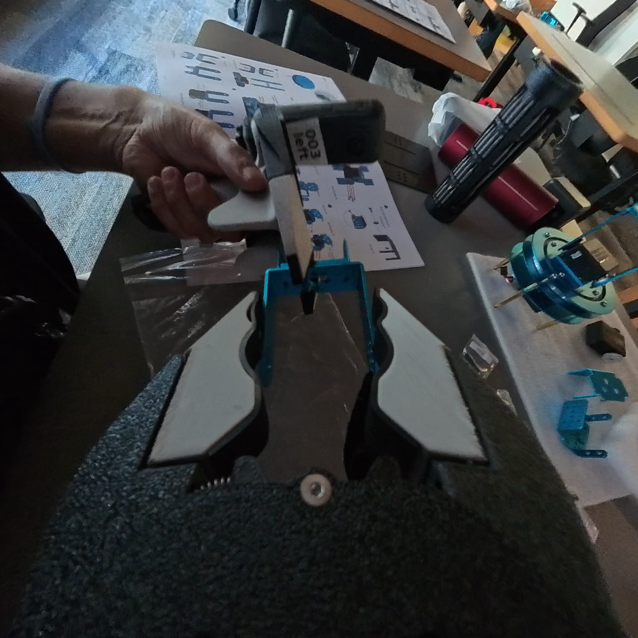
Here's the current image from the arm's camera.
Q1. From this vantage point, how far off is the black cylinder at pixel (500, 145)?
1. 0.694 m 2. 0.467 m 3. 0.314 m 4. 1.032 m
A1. 3

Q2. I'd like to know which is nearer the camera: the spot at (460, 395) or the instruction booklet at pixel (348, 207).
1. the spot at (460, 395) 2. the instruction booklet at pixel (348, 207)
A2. 1

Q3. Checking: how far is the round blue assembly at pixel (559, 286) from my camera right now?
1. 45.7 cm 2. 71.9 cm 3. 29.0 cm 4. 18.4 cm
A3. 3

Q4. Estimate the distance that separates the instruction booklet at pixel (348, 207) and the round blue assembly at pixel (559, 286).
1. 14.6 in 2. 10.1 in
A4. 2

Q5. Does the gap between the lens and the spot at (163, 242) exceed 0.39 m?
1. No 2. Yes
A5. 1

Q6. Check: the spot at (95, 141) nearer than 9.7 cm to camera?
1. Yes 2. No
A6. 2

